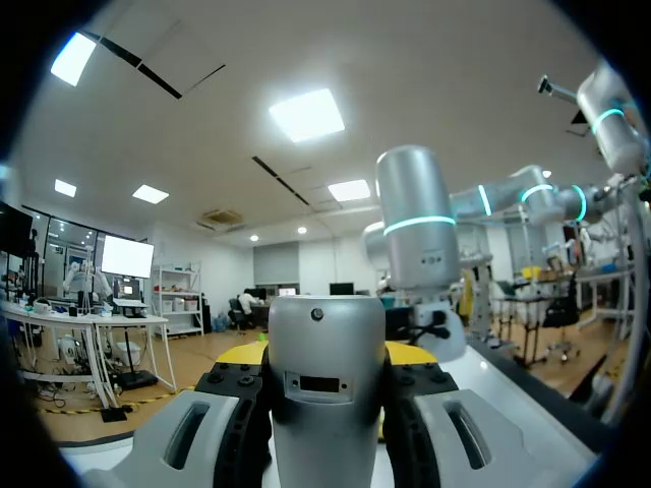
- please estimate depth for the spot at [506, 239]
- approximately 4.06 m
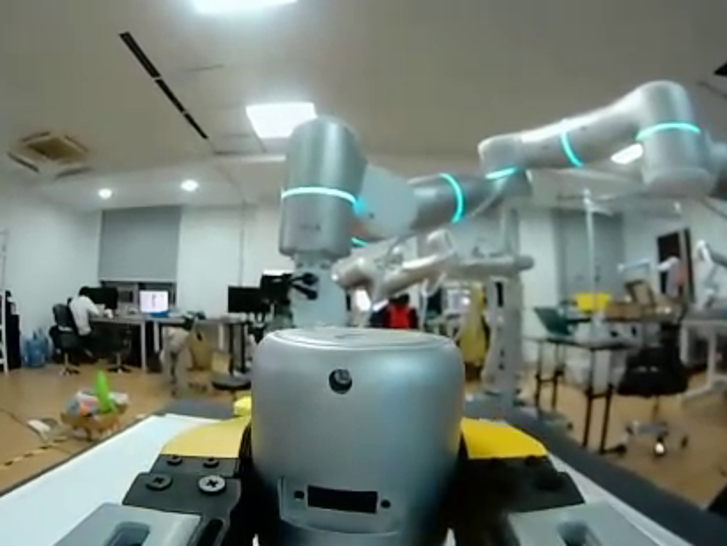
- please estimate depth for the probe @ [356, 497]
- approximately 0.07 m
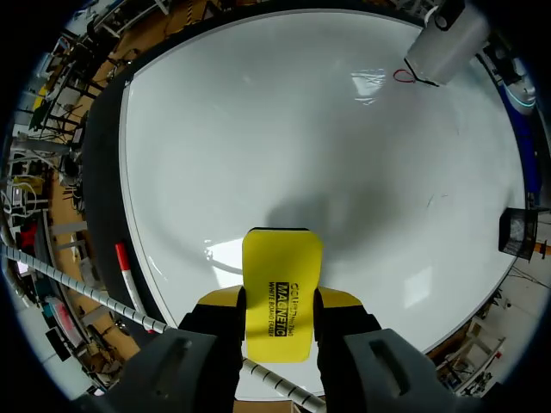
- please estimate depth for the spot at [162, 295]
- approximately 0.17 m
